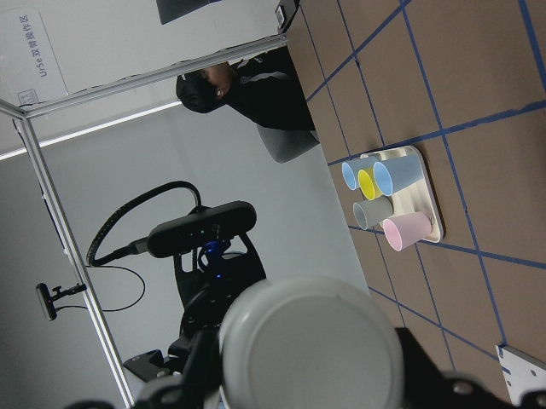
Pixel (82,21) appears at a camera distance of 2294 millimeters.
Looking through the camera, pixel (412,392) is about 121 millimeters away.
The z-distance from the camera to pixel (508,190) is 617 millimeters.
